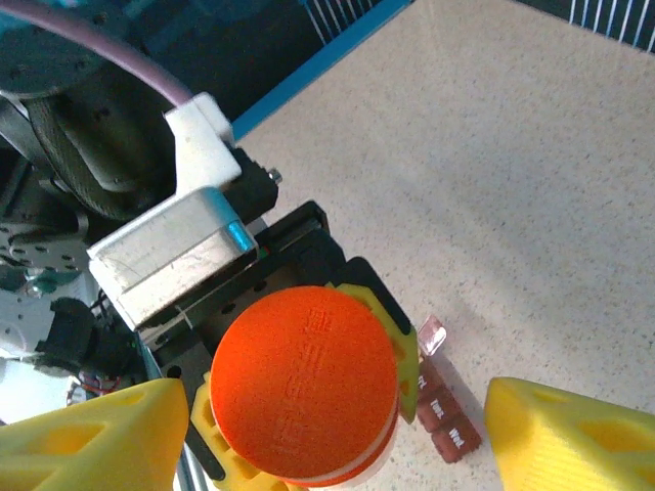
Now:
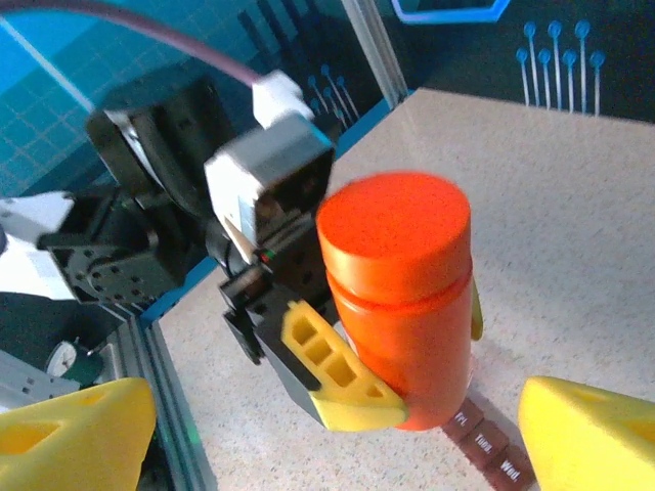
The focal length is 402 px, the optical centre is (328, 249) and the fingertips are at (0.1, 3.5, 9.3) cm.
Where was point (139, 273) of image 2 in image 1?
[69, 253]
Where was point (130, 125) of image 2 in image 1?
[22, 106]
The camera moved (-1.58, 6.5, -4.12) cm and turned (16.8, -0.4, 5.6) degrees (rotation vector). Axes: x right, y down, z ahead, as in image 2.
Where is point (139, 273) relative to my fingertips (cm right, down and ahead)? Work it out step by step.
Match in image 1: (69, 253)
Lens distortion: small
With the camera's turn undone = (69, 253) rotated by (-16.8, 0.4, -5.6) degrees = (66, 402)
Parallax in y = 402 − 273 = 129 px
Pixels from centre = 402 − 249 = 153 px
Depth = (focal length × move down − pixels from centre × move ahead) ÷ parallax = (402 × 6.5 − 153 × (-4.12)) ÷ 129 = (2613 − (-630.36)) ÷ 129 = 3243.36 ÷ 129 = 25.1 cm
Right of the camera = (x − centre x) × depth ÷ focal length = (139 − 328) × 25.1 ÷ 402 = -11.8 cm
Down from the camera = (y − centre y) × depth ÷ focal length = (273 − 249) × 25.1 ÷ 402 = 1.5 cm
Offset = (right, down, depth) − fingertips = (-11.8, 1.5, 25.1) − (0.1, 3.5, 9.3) = (-11.9, -2.0, 15.8) cm
Between the fingers? no
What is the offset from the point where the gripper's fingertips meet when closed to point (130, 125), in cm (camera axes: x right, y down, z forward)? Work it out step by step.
Match in image 1: (22, 106)
Lens distortion: small
With the camera's turn undone = (22, 106) rotated by (-16.8, 0.4, -5.6) degrees = (34, 258)
Parallax in y = 258 − 125 = 133 px
Pixels from centre = 258 − 249 = 9 px
Depth = (focal length × move down − pixels from centre × move ahead) ÷ parallax = (402 × 6.5 − 9 × (-4.12)) ÷ 133 = (2613 − (-37.08)) ÷ 133 = 2650.08 ÷ 133 = 19.9 cm
Right of the camera = (x − centre x) × depth ÷ focal length = (130 − 328) × 19.9 ÷ 402 = -9.8 cm
Down from the camera = (y − centre y) × depth ÷ focal length = (125 − 249) × 19.9 ÷ 402 = -6.1 cm
Offset = (right, down, depth) − fingertips = (-9.8, -6.1, 19.9) − (0.1, 3.5, 9.3) = (-9.9, -9.6, 10.6) cm
Between the fingers? no
